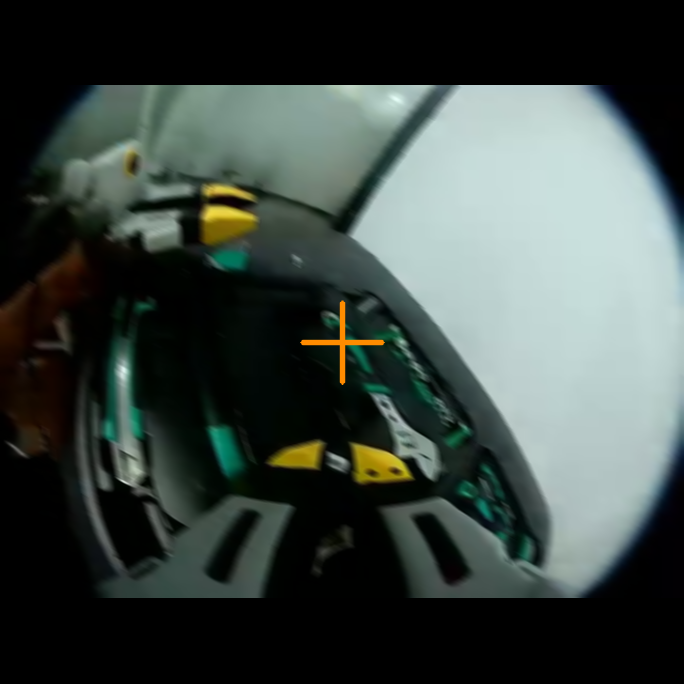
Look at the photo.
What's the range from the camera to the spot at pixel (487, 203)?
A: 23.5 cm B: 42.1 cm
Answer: B
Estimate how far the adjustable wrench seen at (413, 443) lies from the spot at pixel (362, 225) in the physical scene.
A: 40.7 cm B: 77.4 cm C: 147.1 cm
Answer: B
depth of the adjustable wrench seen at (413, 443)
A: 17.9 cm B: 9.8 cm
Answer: A
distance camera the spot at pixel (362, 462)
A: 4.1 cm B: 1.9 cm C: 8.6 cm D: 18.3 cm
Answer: C
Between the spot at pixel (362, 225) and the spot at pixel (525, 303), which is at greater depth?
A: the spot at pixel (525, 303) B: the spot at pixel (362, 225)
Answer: B
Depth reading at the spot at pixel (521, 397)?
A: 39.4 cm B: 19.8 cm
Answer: A
